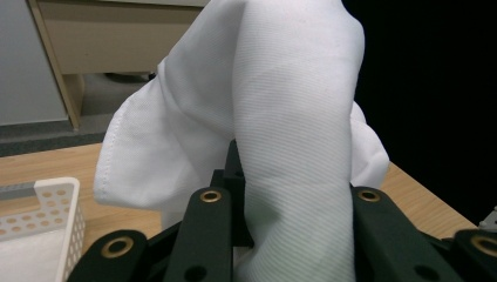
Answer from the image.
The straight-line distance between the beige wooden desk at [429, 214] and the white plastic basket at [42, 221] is 57.8 cm.
